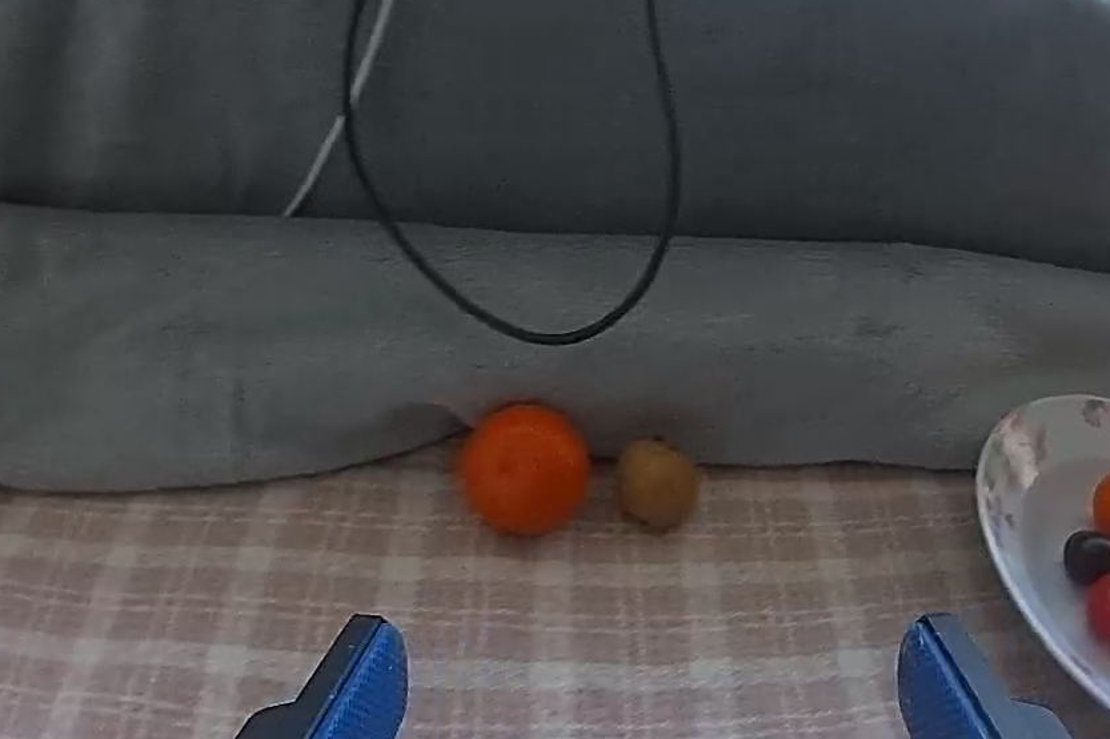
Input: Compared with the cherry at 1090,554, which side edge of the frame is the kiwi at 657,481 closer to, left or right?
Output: left
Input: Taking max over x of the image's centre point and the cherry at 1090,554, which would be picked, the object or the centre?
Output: the object
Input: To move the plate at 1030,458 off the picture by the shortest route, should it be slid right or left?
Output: right
